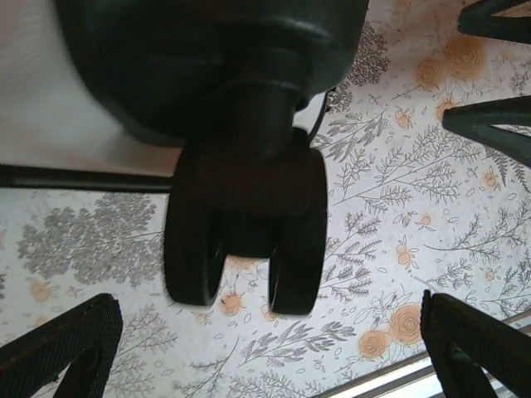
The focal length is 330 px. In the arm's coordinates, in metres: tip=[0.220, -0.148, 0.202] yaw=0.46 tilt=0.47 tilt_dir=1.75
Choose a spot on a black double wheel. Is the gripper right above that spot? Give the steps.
Black double wheel: at (245, 223)
Where the gripper would land: (271, 309)
Error right in the picture ≈ -0.006 m
Error up in the picture ≈ 0.025 m
Picture right, in the arm's axes = (cos(yaw), sin(yaw)) = (cos(0.46), sin(0.46)) = (0.896, 0.444)
Picture up, in the arm's axes = (-sin(yaw), cos(yaw)) = (-0.444, 0.896)
Move = error right · picture right + error up · picture up = -0.006 · (0.896, 0.444) + 0.025 · (-0.444, 0.896) = (-0.016, 0.020) m
Target = tip + move = (0.220, -0.148) + (-0.016, 0.020) = (0.204, -0.128) m
Distance to move = √((-0.016)² + 0.020²) = 0.026 m
Lined up (within 0.02 m)? 0.026 ≥ 0.02, so no
